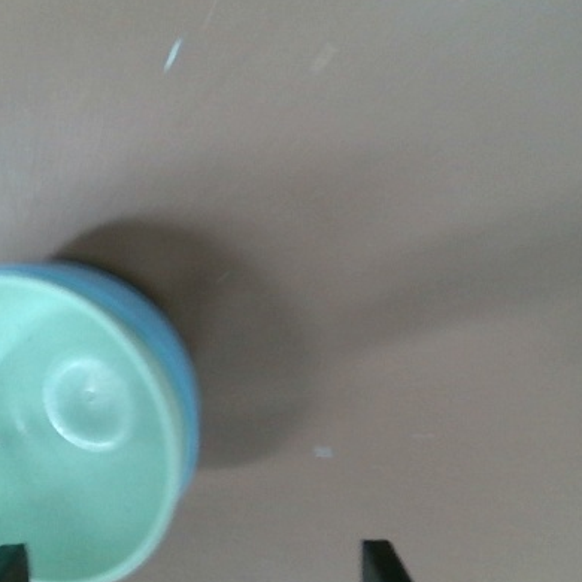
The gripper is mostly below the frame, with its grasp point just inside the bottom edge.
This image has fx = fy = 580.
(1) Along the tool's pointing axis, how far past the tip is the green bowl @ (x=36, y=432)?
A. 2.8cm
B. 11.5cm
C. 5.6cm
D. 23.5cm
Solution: B. 11.5cm
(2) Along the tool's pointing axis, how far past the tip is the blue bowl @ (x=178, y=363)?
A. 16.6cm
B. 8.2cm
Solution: B. 8.2cm
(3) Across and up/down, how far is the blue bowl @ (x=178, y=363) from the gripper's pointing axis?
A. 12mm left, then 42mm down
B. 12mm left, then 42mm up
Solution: B. 12mm left, then 42mm up
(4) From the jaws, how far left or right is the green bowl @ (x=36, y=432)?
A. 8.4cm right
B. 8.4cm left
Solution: B. 8.4cm left
